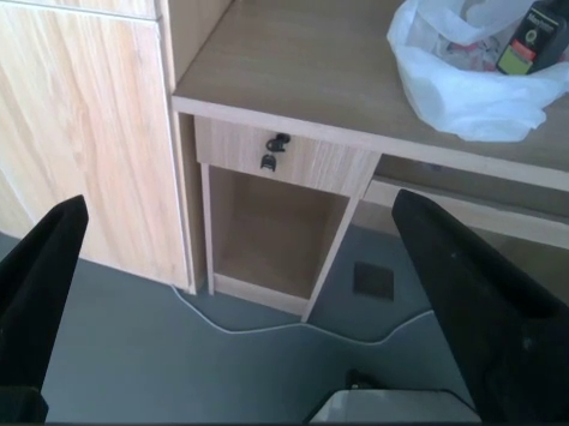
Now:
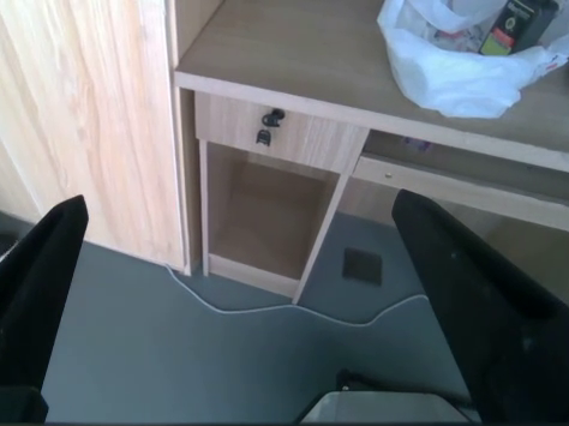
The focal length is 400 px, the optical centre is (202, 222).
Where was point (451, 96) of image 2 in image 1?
[470, 119]
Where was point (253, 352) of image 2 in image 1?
[262, 374]
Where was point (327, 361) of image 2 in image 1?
[339, 383]
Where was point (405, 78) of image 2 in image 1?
[418, 99]
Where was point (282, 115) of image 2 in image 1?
[288, 140]
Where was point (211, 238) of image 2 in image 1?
[216, 258]
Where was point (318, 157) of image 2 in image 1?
[327, 181]
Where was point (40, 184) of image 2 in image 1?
[38, 207]
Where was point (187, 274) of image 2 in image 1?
[192, 293]
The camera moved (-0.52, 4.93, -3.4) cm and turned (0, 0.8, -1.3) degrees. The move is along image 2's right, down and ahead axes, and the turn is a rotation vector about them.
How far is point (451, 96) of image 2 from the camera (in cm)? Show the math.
In image 1: (470, 119)
Lens distortion: small
With the camera's turn undone = (470, 119) rotated by (0, -0.8, 1.3) degrees = (464, 126)
Shift in y = 126 - 96 = 30 px
Pixels from centre = 126 - 222 = -96 px
Depth = (focal length * move down - pixels from centre * move ahead) / shift = (400 * 4.93 - (-96) * (-3.4)) / 30 = (1972 - 326.4) / 30 = 1645.6 / 30 = 54.9 cm
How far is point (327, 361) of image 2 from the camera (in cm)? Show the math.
In image 1: (339, 383)
Lens distortion: small
With the camera's turn undone = (339, 383) rotated by (0, -0.8, 1.3) degrees = (329, 385)
Shift in y = 385 - 361 = 24 px
Pixels from centre = 385 - 222 = 163 px
Depth = (focal length * move down - pixels from centre * move ahead) / shift = (400 * 4.93 - 163 * (-3.4)) / 24 = (1972 - (-554.2)) / 24 = 2526.2 / 24 = 105.3 cm
